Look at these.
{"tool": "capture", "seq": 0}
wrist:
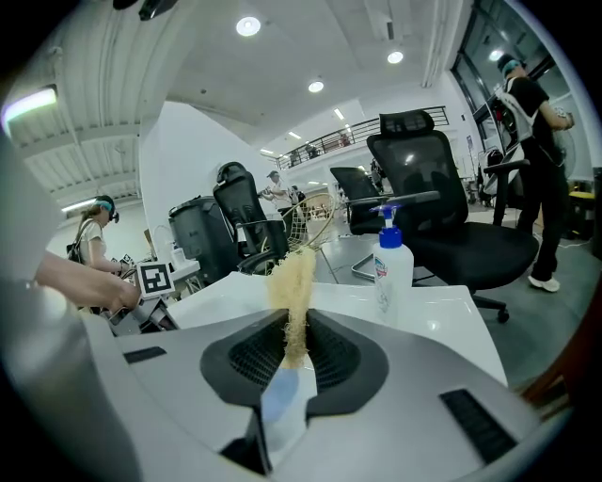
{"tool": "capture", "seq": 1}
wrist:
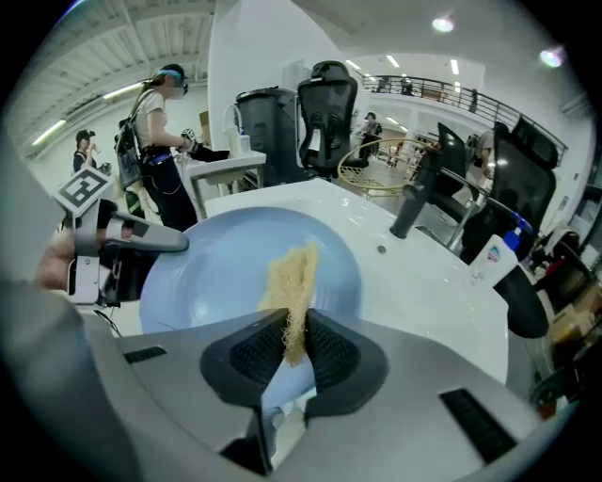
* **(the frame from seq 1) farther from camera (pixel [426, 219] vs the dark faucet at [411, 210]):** pixel [426, 219]
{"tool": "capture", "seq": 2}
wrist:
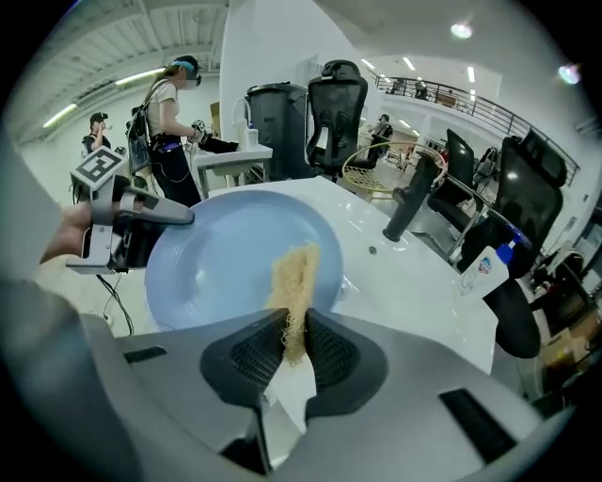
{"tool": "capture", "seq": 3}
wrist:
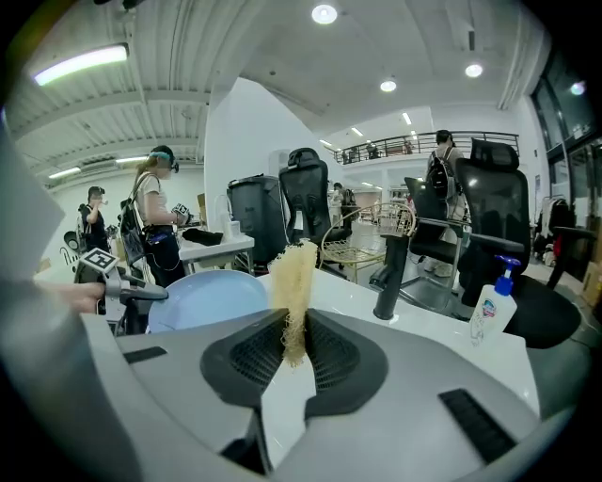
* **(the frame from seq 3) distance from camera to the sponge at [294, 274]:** 0.114 m
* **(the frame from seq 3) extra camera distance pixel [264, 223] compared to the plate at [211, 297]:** 1.163 m
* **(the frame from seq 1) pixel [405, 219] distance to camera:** 0.261 m
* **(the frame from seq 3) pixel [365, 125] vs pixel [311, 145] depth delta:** 1.169 m
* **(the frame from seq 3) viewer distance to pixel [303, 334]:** 0.097 m
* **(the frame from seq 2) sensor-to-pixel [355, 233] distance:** 0.313 m
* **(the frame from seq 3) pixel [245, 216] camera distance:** 1.448 m
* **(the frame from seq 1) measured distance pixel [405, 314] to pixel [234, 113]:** 2.007 m
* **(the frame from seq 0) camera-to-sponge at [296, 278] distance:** 0.113 m
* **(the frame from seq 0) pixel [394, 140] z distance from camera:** 0.620 m
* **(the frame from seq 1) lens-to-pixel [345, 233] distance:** 0.304 m
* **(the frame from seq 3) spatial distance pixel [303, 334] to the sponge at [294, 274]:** 0.048 m
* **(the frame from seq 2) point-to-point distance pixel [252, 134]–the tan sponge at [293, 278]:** 1.080 m
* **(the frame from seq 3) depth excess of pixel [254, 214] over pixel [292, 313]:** 1.324 m
